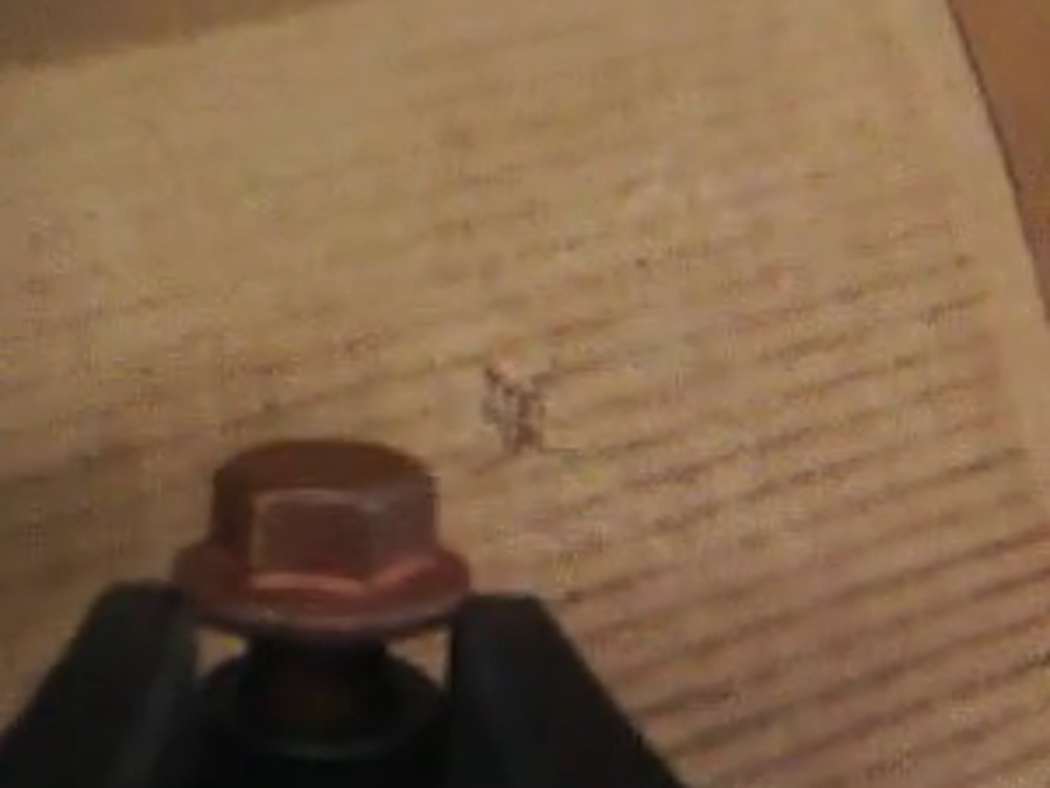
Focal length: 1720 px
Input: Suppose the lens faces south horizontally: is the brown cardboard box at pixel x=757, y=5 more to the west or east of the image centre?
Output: West
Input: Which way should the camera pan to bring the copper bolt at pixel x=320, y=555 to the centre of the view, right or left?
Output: Left
